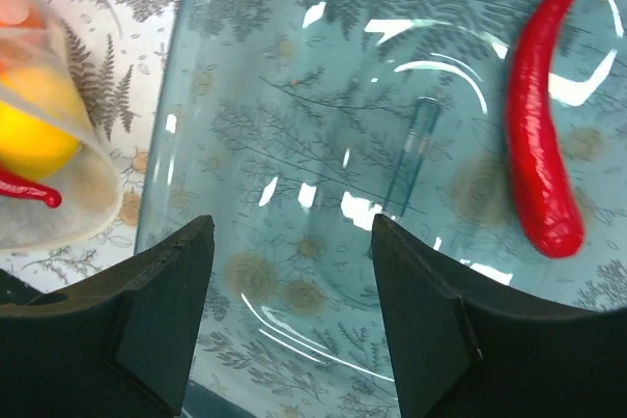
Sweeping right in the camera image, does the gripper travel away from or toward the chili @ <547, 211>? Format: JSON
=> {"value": "toward"}
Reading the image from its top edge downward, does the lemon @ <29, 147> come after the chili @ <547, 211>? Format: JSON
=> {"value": "no"}
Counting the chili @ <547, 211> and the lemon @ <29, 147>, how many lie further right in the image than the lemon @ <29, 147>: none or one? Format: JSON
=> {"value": "one"}
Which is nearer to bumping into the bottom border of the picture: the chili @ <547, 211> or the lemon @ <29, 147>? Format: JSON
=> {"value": "the chili"}
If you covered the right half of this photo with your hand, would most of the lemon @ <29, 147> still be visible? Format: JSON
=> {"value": "yes"}
